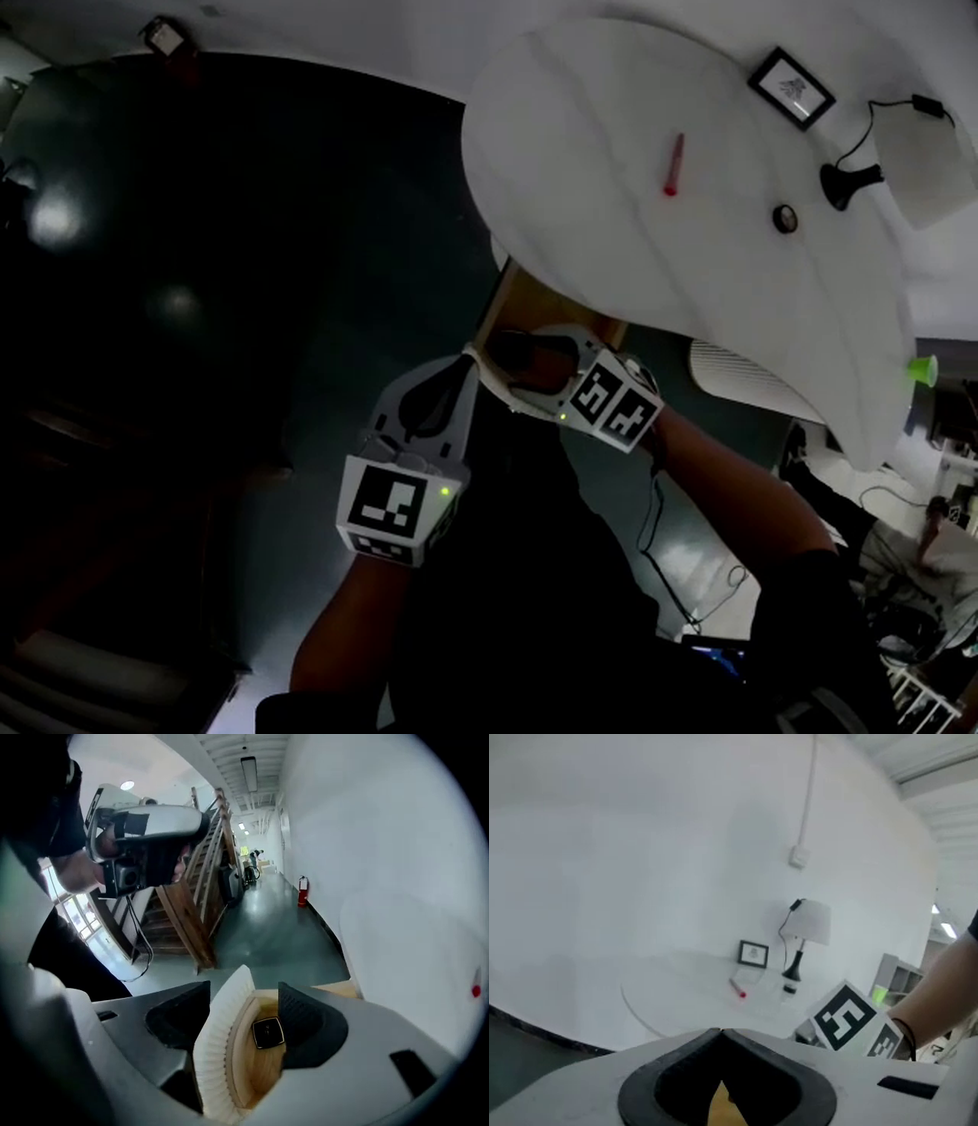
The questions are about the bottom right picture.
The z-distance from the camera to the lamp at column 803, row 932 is 0.730 metres.
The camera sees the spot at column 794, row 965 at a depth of 0.824 metres.
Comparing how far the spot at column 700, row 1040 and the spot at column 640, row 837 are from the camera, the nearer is the spot at column 700, row 1040.
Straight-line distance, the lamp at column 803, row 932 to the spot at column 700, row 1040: 0.713 metres.
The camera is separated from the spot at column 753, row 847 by 0.819 metres.
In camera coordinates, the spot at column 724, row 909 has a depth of 0.820 metres.
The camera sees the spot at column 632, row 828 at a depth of 0.664 metres.
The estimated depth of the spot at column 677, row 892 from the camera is 0.755 metres.
